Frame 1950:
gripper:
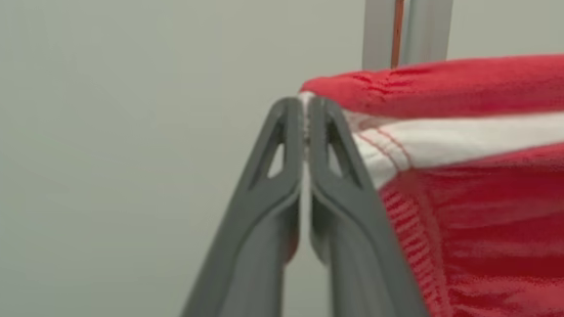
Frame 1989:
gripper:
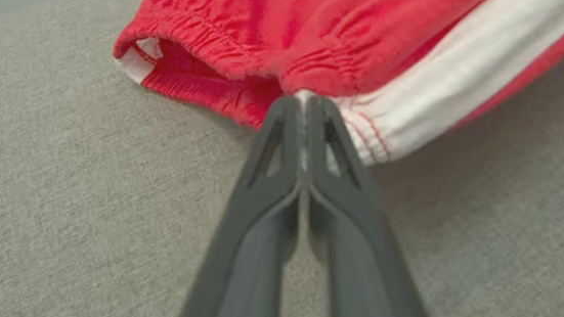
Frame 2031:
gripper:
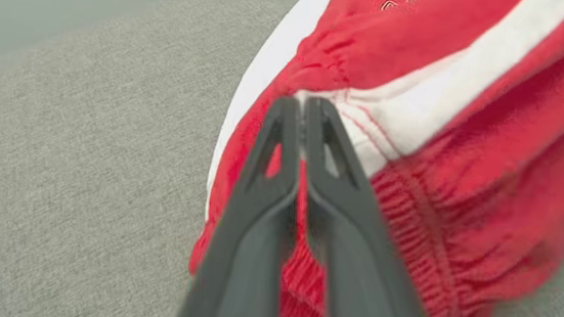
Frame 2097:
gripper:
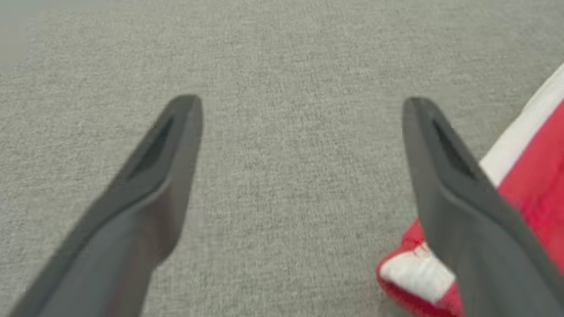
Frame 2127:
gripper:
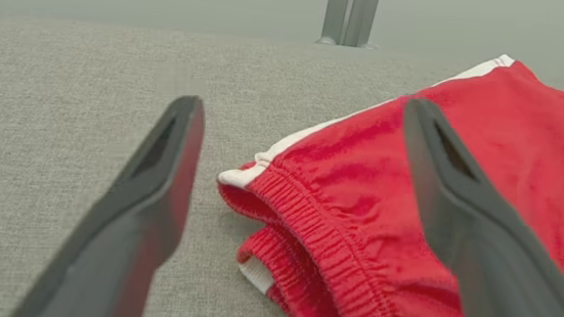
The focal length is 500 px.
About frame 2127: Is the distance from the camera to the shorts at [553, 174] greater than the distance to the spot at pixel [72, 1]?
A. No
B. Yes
A
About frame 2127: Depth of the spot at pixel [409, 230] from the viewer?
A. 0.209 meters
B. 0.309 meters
A
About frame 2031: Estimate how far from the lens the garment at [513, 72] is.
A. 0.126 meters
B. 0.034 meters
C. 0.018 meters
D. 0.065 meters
A
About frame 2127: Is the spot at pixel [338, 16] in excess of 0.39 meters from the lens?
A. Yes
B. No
A
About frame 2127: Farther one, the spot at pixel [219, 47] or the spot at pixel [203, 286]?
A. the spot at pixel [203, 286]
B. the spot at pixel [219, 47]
B
